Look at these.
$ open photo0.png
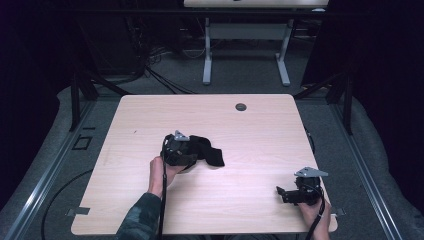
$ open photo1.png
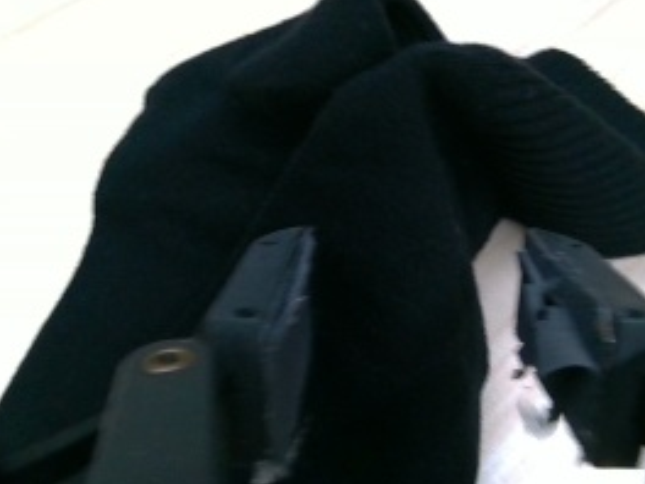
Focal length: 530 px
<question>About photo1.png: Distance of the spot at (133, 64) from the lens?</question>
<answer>19.2 centimeters</answer>
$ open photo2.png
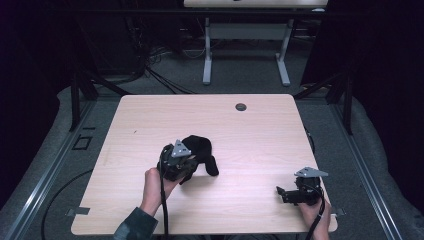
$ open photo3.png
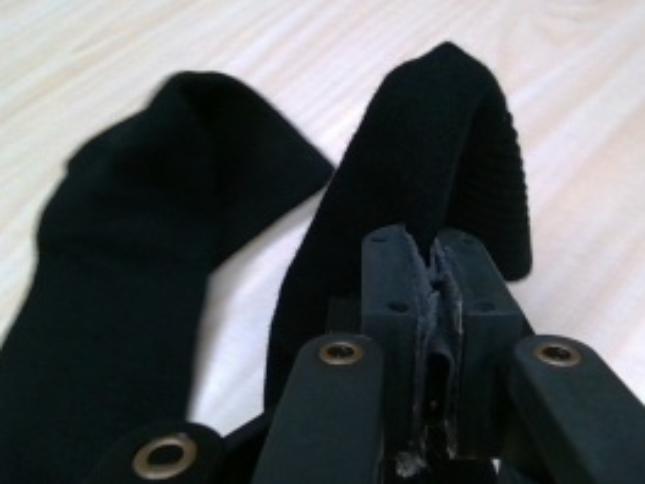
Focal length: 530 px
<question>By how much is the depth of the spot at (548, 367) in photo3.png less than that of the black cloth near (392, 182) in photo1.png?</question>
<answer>3.4 centimeters</answer>
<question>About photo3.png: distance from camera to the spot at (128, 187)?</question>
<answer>21.7 centimeters</answer>
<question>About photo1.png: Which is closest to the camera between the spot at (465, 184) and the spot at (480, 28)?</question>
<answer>The spot at (465, 184)</answer>
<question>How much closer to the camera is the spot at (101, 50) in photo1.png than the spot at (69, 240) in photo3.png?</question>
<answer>3.0 centimeters</answer>
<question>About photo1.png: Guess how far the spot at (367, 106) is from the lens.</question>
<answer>10.1 centimeters</answer>
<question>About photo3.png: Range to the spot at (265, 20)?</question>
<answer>29.9 centimeters</answer>
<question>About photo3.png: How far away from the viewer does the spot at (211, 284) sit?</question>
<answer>22.5 centimeters</answer>
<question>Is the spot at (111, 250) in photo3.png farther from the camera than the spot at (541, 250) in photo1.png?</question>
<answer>Yes</answer>
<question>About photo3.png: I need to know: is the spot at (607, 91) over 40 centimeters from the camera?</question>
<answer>No</answer>
